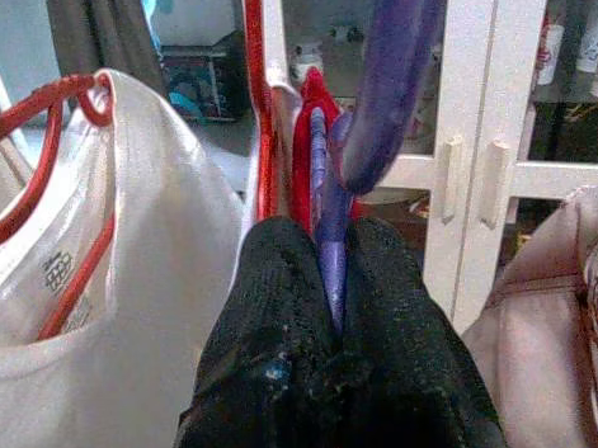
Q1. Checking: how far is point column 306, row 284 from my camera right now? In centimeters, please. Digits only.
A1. 7.0

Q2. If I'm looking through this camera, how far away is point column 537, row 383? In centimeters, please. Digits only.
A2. 27.6

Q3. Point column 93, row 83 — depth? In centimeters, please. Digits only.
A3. 24.7

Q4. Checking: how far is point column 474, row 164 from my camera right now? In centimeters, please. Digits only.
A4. 84.1

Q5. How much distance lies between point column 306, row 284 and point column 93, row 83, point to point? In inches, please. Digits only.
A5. 8.6

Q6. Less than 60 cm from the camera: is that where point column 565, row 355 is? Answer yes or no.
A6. yes

